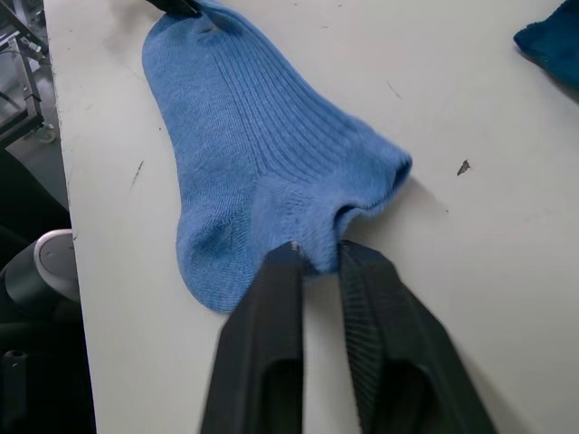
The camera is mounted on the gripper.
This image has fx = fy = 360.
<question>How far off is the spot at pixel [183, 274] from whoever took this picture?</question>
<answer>5.3 inches</answer>
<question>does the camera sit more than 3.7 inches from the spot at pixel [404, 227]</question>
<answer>yes</answer>
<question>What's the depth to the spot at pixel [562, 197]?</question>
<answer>4.3 inches</answer>
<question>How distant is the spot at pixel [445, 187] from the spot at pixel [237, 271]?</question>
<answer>3.1 inches</answer>
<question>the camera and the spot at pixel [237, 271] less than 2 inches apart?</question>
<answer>no</answer>
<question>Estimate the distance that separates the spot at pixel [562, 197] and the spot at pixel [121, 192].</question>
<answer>7.3 inches</answer>
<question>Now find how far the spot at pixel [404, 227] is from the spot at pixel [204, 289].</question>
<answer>2.9 inches</answer>
